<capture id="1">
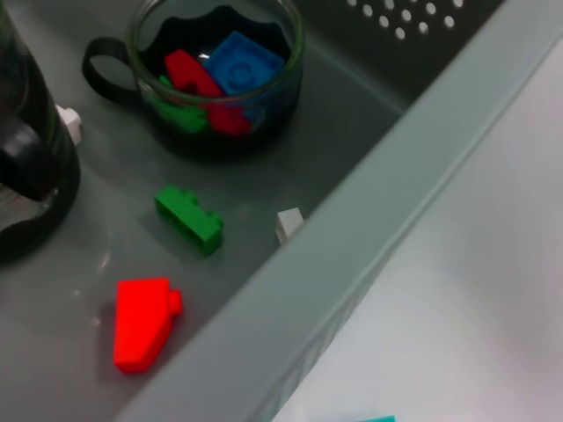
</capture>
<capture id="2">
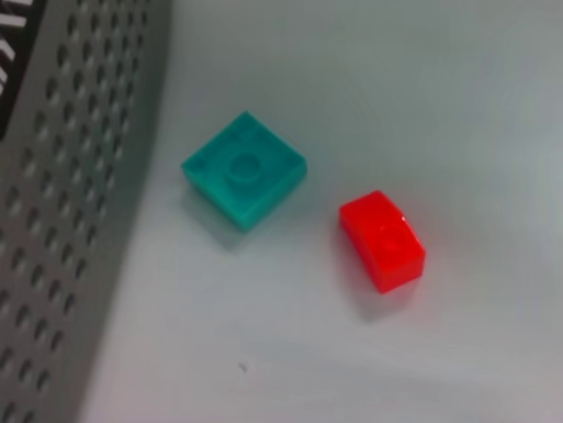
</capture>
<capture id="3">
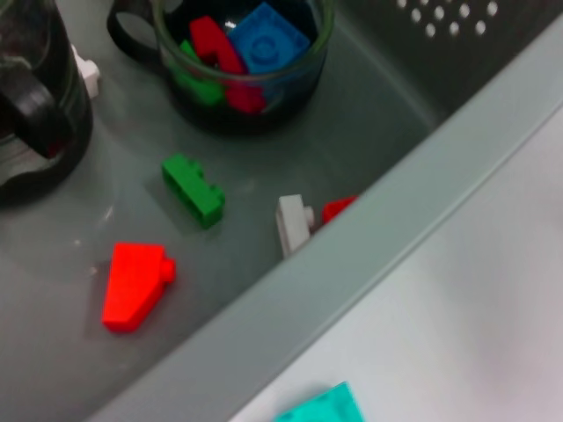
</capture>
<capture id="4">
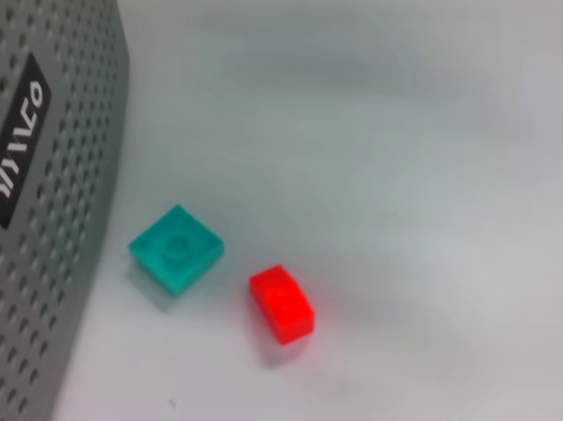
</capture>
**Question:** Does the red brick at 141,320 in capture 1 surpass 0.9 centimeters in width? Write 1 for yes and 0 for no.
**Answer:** 1

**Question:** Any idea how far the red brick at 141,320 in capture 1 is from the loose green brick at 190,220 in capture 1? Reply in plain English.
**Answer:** Just about 4.3 centimeters.

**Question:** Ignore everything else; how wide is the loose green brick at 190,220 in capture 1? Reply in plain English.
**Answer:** Probably around 1.3 centimeters.

